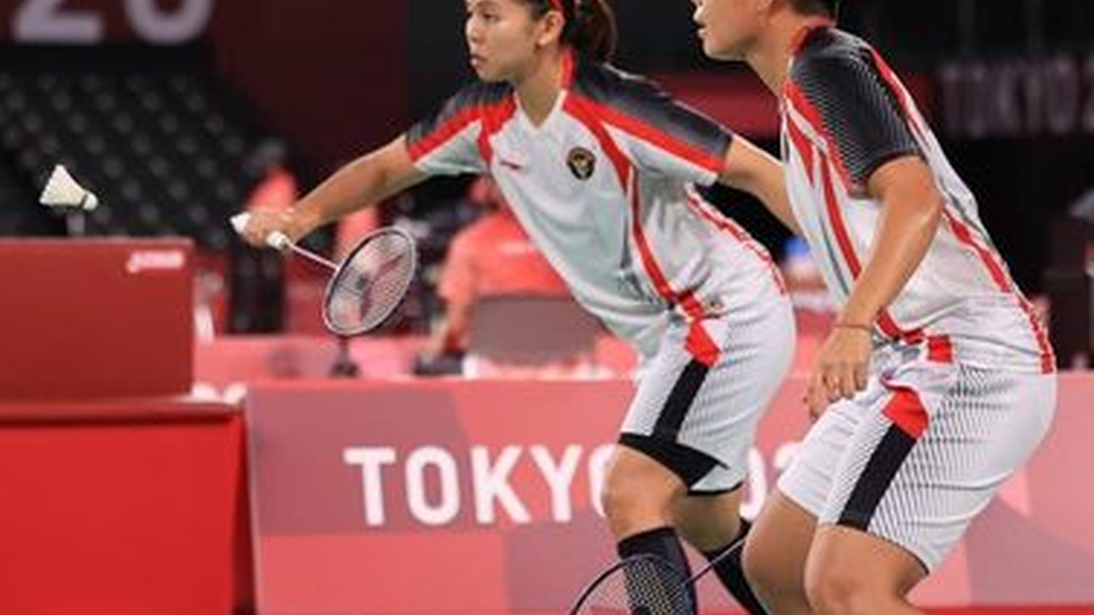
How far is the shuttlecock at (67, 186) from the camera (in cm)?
769.5
